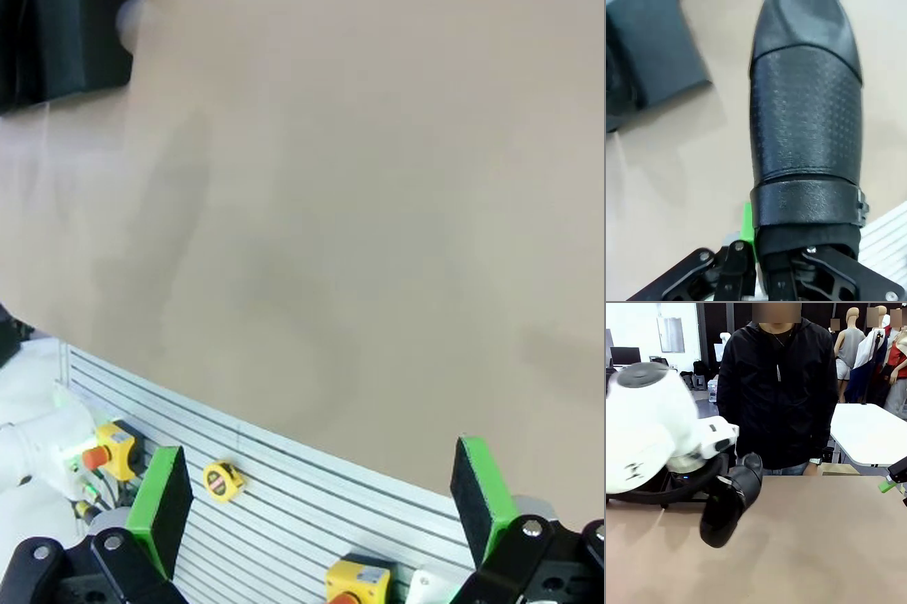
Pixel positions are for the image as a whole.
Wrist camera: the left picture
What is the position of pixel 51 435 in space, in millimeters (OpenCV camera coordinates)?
(-463, 245, 818)

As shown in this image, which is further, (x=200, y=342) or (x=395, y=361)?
(x=200, y=342)

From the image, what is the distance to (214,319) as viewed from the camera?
48.5 centimetres

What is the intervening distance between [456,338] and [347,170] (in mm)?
153

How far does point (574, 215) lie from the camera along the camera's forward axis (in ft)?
0.944

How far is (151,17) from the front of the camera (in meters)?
0.499

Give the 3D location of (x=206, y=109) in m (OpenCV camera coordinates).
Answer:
(-0.095, -0.190, 0.462)

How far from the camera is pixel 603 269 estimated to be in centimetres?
28.1

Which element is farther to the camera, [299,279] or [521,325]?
[299,279]

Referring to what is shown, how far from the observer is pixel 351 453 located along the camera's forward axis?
1.341 feet

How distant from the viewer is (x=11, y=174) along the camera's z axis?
2.446ft

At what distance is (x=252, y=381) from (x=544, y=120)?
0.335 m

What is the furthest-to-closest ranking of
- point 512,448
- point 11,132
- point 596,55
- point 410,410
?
point 11,132 > point 410,410 > point 512,448 > point 596,55

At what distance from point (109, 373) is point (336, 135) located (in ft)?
2.176

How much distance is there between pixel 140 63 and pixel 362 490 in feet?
1.873

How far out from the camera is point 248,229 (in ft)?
1.466

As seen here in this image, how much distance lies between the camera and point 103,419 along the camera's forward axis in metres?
0.888

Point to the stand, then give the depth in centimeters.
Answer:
(82, 27), 45.9 centimeters
